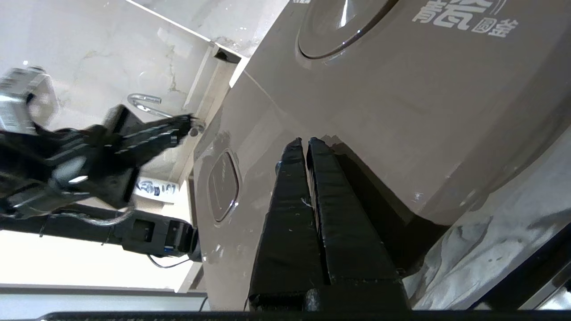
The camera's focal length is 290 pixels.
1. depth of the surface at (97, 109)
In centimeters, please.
113.3 centimetres
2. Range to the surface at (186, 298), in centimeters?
103.6 centimetres
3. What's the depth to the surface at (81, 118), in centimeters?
113.4 centimetres
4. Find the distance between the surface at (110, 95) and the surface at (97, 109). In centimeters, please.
7.8 centimetres
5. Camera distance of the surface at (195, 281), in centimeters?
102.0 centimetres
